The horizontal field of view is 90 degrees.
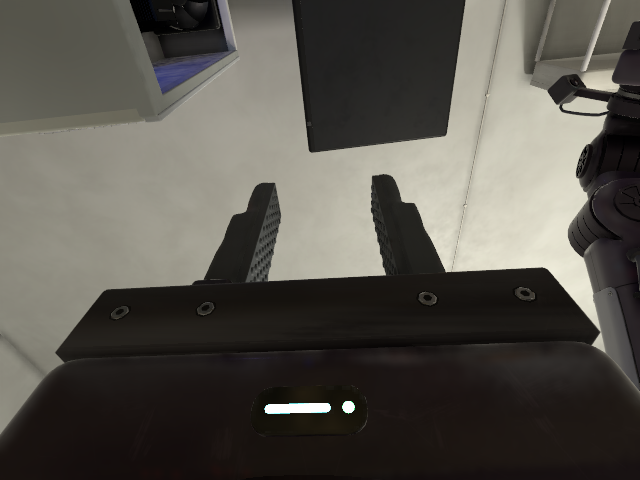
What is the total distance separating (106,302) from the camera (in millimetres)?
79

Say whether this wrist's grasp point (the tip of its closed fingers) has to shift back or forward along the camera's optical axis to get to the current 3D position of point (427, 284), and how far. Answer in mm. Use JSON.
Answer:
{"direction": "back", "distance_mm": 88}

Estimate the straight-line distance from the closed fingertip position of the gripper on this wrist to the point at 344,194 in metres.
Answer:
1.016

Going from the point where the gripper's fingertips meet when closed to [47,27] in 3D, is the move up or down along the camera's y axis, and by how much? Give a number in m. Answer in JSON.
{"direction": "up", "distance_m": 0.129}

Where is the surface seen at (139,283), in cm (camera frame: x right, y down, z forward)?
(-73.7, 17.8, 130.3)

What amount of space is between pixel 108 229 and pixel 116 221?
0.050 meters

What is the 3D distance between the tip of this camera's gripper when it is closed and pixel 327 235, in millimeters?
1099

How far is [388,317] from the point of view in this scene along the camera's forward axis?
0.067m

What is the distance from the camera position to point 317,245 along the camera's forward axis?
1.284 m

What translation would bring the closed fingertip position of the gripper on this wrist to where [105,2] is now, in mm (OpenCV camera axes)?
(-151, -142, 59)

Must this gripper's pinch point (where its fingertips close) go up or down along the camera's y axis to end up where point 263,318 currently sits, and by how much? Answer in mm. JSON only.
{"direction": "down", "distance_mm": 39}

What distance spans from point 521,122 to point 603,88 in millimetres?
268

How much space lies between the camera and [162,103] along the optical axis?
0.276 meters

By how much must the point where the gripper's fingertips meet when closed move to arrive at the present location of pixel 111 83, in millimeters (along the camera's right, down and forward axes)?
(-165, -100, 87)

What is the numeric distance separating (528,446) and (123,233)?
1.346 meters

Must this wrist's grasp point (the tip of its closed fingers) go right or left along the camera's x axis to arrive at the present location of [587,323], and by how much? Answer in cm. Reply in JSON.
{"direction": "right", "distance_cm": 5.0}

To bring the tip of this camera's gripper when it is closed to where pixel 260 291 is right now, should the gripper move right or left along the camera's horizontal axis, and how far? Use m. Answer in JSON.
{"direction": "left", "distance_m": 0.017}

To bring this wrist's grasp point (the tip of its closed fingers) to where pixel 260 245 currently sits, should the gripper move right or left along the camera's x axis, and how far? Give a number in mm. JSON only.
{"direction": "left", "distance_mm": 25}

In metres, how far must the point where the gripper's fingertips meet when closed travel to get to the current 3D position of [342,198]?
1.022

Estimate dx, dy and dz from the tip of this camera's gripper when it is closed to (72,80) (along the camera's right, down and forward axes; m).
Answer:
(-0.194, -0.101, 0.085)
